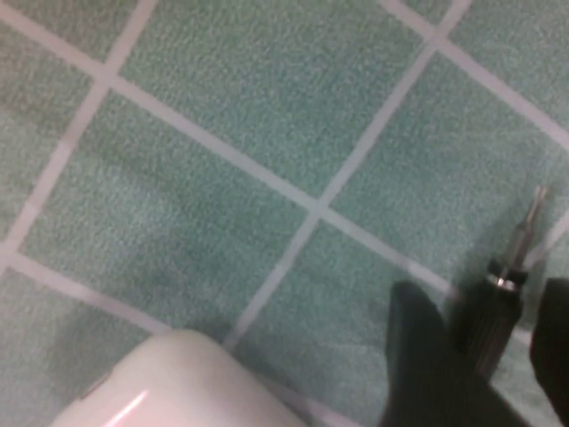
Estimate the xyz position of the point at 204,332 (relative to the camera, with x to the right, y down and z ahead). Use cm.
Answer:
(-1.6, 2.5, 11.8)

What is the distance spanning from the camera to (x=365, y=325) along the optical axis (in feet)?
0.402

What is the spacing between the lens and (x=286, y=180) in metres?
0.110

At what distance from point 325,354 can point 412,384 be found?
4.7 cm

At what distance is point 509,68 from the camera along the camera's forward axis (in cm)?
11.2

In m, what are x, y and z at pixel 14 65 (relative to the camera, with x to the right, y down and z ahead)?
(-0.049, -0.029, 0.101)

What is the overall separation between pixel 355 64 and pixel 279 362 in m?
0.067

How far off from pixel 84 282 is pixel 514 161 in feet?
0.312

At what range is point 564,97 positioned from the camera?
11.5 cm

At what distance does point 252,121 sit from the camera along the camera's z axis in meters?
0.107

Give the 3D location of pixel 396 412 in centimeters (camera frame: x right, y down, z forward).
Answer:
(1.6, 2.6, 7.2)

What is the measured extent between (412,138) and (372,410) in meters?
0.066

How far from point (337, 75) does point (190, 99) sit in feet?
0.097

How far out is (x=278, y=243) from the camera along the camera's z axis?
0.374 ft

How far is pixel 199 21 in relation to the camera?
10.2 cm

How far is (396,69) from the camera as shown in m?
0.109

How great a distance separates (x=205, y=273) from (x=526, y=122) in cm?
7.6

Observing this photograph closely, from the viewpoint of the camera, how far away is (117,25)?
0.330 ft
